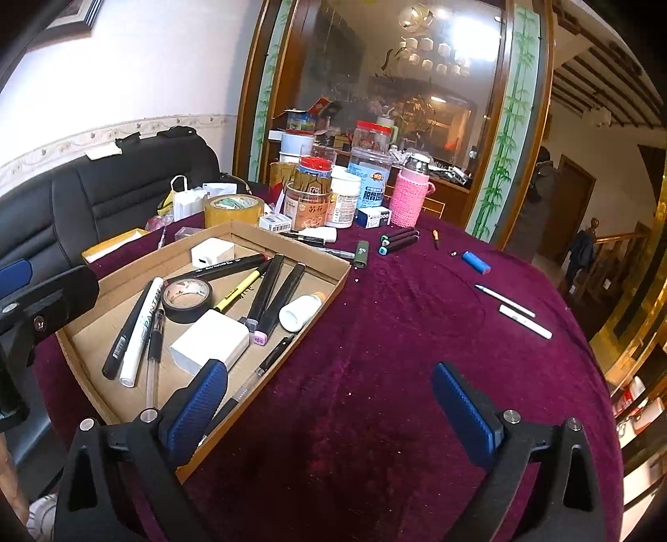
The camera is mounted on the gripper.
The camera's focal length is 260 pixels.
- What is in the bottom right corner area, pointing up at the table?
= It is a black gripper finger with a blue pad.
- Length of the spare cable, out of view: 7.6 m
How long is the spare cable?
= The spare cable is 7.6 m long.
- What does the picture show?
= A gripper reaches over a table with a purple cloth, which holds a cardboard tray of pens and tape and a group of jars and containers.
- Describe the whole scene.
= A table covered in a dark purple cloth holds a shallow cardboard tray of markers, tape and white items, with jars and a pink mug-like container behind it. A black sofa stands to the left, and a large wood-framed mirror or glass panel is at the back. Two black gripper fingers with blue pads reach in from the bottom.
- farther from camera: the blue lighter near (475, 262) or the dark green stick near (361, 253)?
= blue lighter
